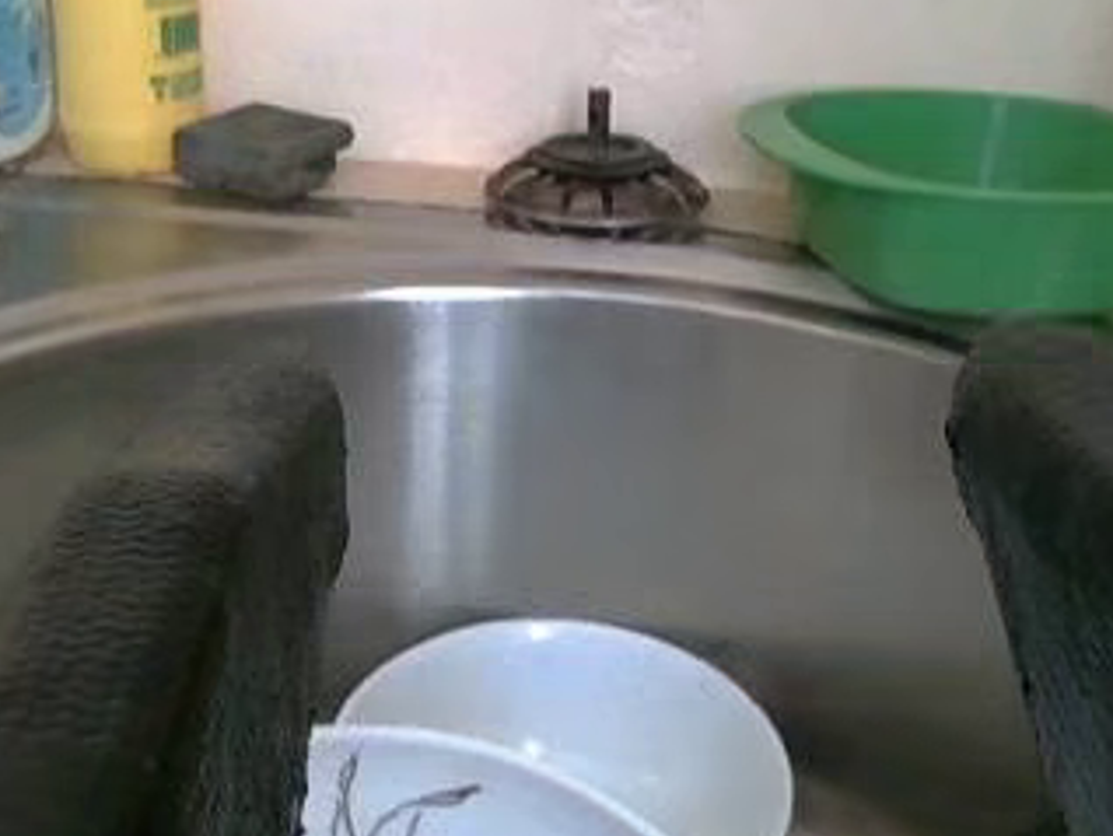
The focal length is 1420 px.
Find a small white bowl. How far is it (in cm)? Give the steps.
Location: (589, 701)
Opposite edges: (418, 645), (790, 809)
Size in pixels = √((790 − 418)² + (809 − 645)²) = 407 px
Physical size ≈ 11.8 cm
Distance = focal length × physical size / size in pixels = 1420 × 11.8 / 407 = 41.2 cm
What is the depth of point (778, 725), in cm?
42.4
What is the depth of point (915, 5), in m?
0.508
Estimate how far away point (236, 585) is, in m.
0.067
